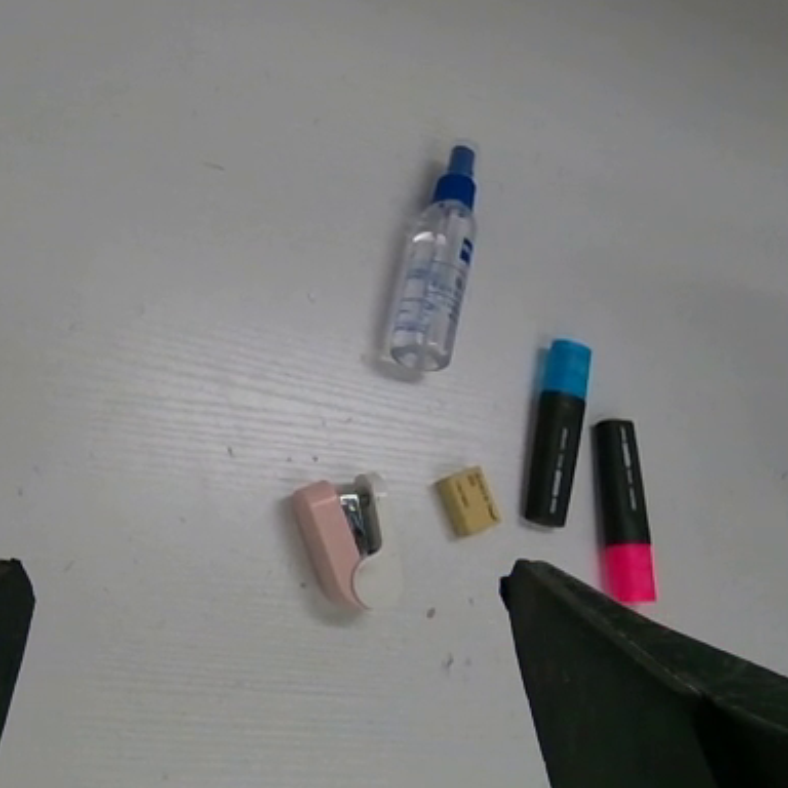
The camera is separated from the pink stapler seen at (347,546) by 37.2 centimetres.
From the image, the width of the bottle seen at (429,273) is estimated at 3.9 centimetres.
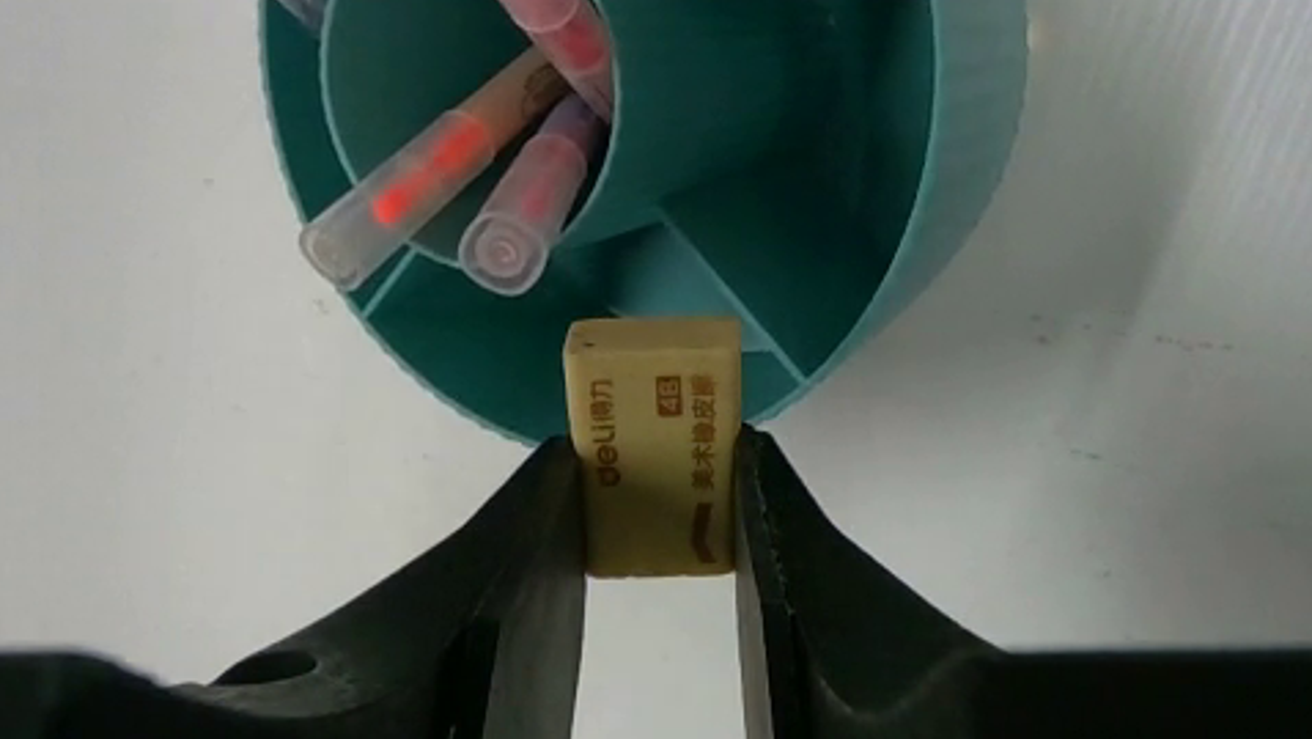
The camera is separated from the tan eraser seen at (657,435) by 13.9 centimetres.
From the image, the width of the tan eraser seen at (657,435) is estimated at 2.1 centimetres.
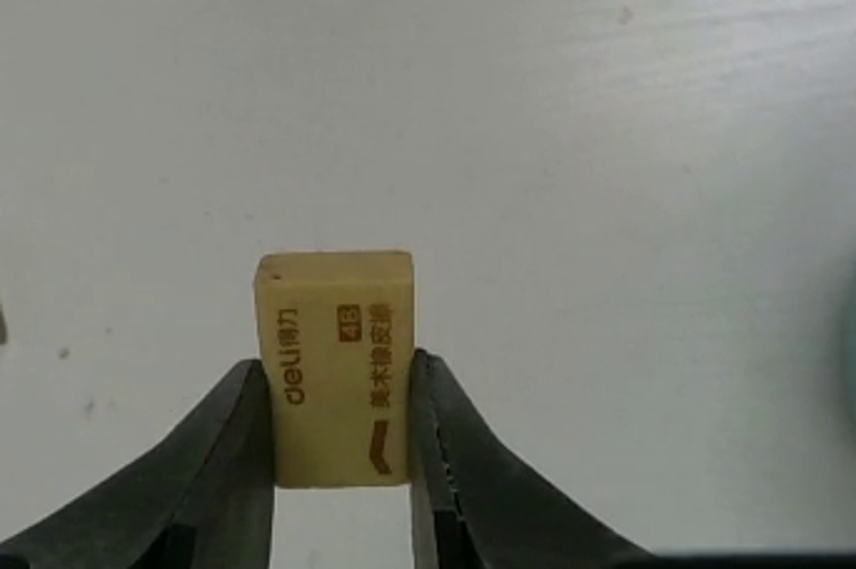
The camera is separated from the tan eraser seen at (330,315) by 13.6 centimetres.
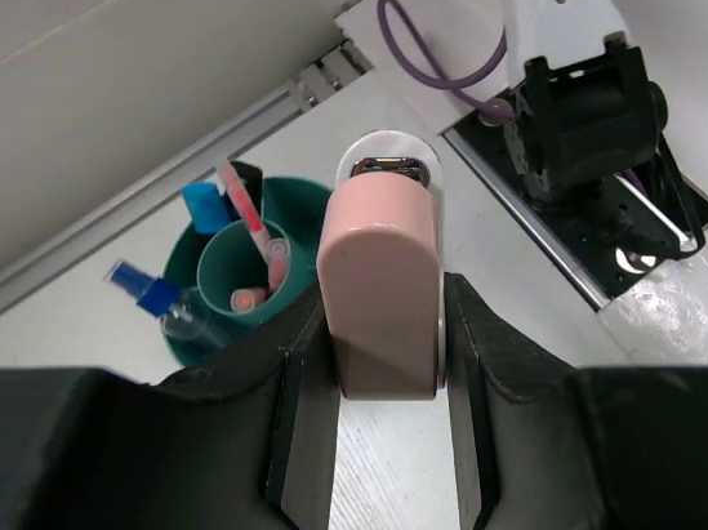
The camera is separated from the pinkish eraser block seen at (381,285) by 9.4 centimetres.
